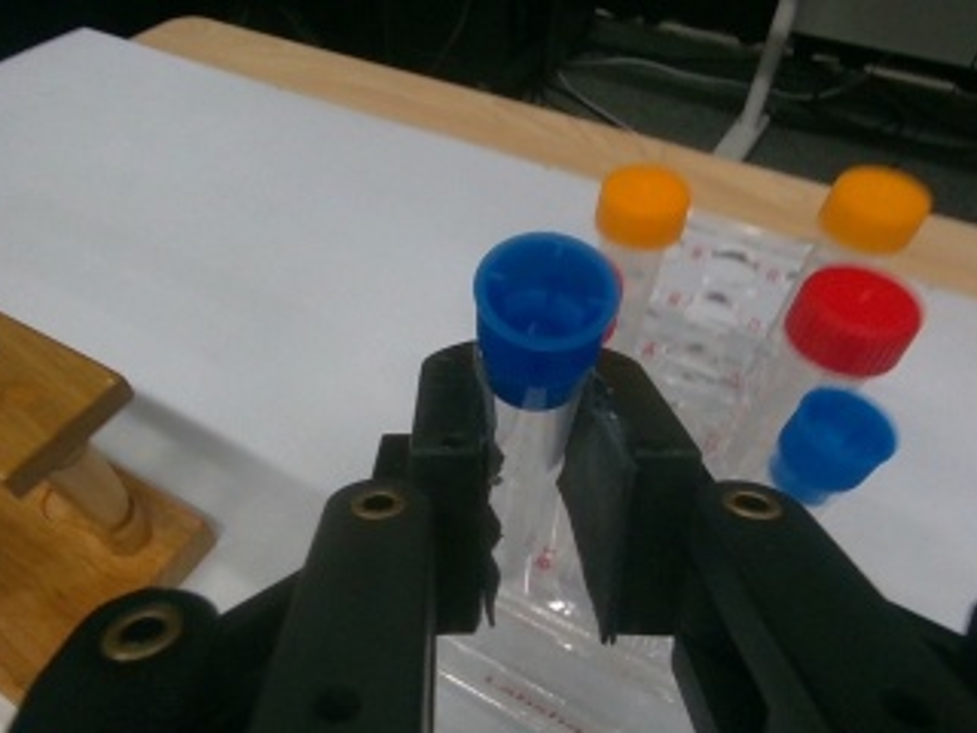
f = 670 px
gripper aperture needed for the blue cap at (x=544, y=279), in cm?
roughly 1.5 cm
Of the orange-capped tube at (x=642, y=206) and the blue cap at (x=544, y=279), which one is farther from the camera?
The orange-capped tube is deeper.
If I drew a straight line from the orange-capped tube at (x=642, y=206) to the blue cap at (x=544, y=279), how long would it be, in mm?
It's about 84 mm.
